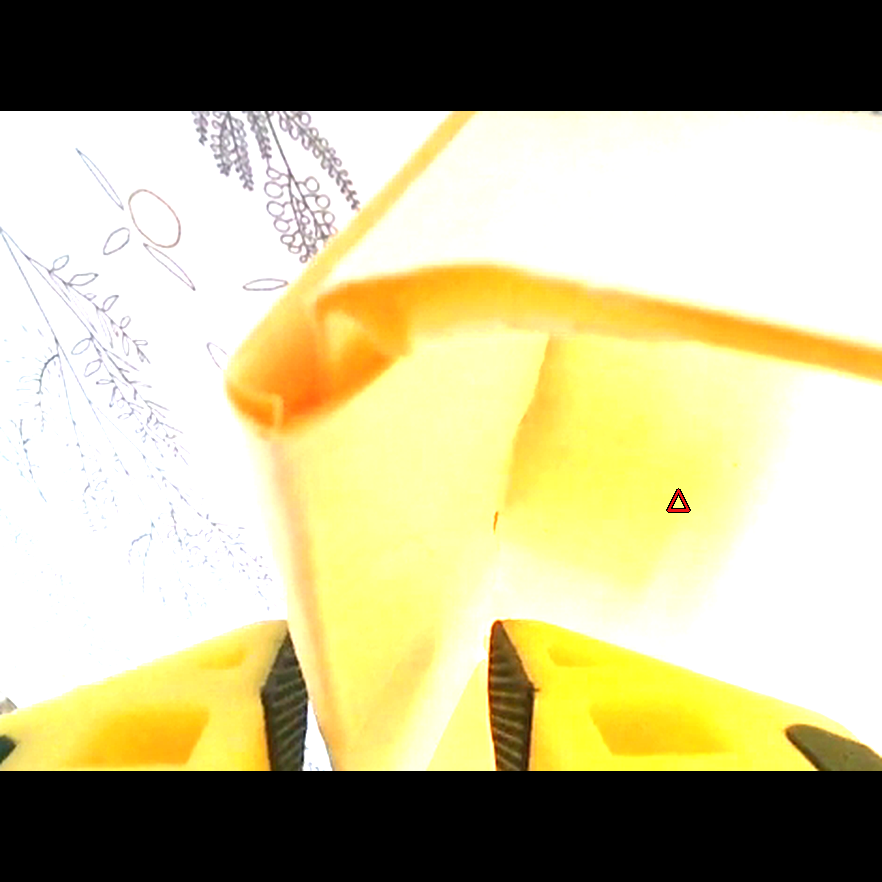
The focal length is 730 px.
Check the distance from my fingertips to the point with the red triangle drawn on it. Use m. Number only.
0.040
